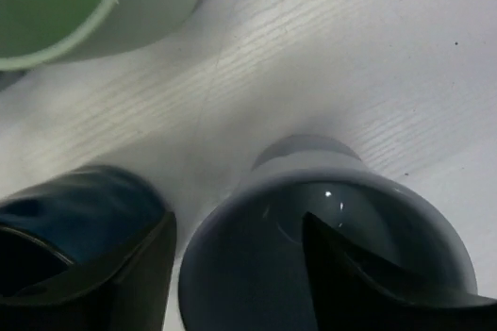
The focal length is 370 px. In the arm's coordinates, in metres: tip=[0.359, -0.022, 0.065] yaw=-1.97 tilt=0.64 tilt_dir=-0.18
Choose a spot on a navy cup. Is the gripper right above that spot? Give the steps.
Navy cup: pixel (35, 218)
Where the gripper would land: (254, 174)
Offset right in the picture ≈ -0.071 m
Offset up in the picture ≈ 0.001 m
Picture right, in the arm's axes = (cos(yaw), sin(yaw)) = (cos(-1.97), sin(-1.97)) = (-0.389, -0.921)
Picture up, in the arm's axes = (-sin(yaw), cos(yaw)) = (0.921, -0.389)
Move = offset right × picture right + offset up × picture up = -0.071 × (-0.389, -0.921) + 0.001 × (0.921, -0.389) = (0.029, 0.065) m
Goal = tip + move = (0.359, -0.022) + (0.029, 0.065) = (0.388, 0.043) m
Length of the move = √(0.029² + 0.065²) = 0.071 m
Lined up (within 0.02 m)? 0.071 ≥ 0.02, so no
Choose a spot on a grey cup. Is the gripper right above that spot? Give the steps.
Grey cup: pixel (308, 190)
Where the gripper would land: (254, 174)
Offset right in the picture ≈ 0.030 m
Offset up in the picture ≈ -0.005 m
Picture right, in the arm's axes = (cos(yaw), sin(yaw)) = (cos(-1.97), sin(-1.97)) = (-0.389, -0.921)
Picture up, in the arm's axes = (-sin(yaw), cos(yaw)) = (0.921, -0.389)
Move = offset right × picture right + offset up × picture up = 0.030 × (-0.389, -0.921) + (-0.005) × (0.921, -0.389) = (-0.016, -0.026) m
Goal = tip + move = (0.359, -0.022) + (-0.016, -0.026) = (0.343, -0.048) m
Length of the move = √((-0.016)² + (-0.026)²) = 0.031 m
Lined up (within 0.02 m)? 0.031 ≥ 0.02, so no
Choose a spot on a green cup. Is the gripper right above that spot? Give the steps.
Green cup: pixel (25, 1)
Where the gripper would land: (254, 174)
Offset right in the picture ≈ -0.073 m
Offset up in the picture ≈ 0.079 m
Picture right, in the arm's axes = (cos(yaw), sin(yaw)) = (cos(-1.97), sin(-1.97)) = (-0.389, -0.921)
Picture up, in the arm's axes = (-sin(yaw), cos(yaw)) = (0.921, -0.389)
Move = offset right × picture right + offset up × picture up = -0.073 × (-0.389, -0.921) + 0.079 × (0.921, -0.389) = (0.101, 0.037) m
Goal = tip + move = (0.359, -0.022) + (0.101, 0.037) = (0.460, 0.015) m
Length of the move = √(0.101² + 0.037²) = 0.108 m
Lined up (within 0.02 m)? 0.108 ≥ 0.02, so no
